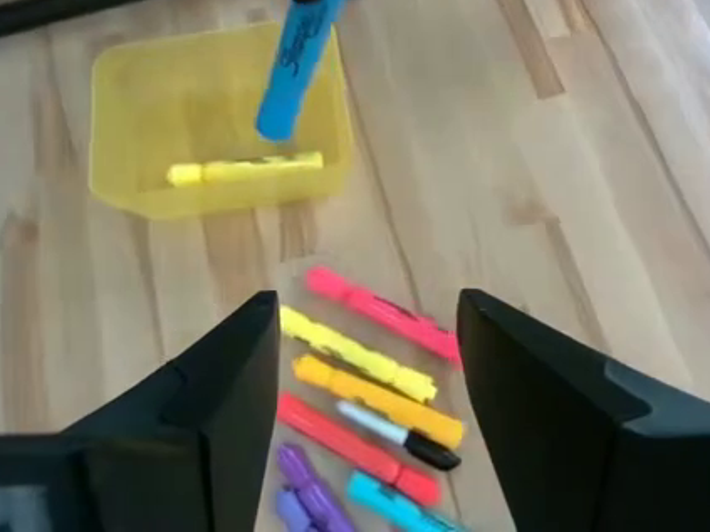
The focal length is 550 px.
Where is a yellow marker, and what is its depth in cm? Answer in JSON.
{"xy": [418, 417], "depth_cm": 35.6}
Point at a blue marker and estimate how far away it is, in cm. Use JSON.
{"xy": [373, 495], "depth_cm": 34.4}
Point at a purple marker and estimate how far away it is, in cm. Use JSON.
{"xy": [318, 499], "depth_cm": 34.8}
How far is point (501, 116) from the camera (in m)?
0.434
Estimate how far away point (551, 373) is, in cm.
7.1
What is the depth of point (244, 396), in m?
0.076
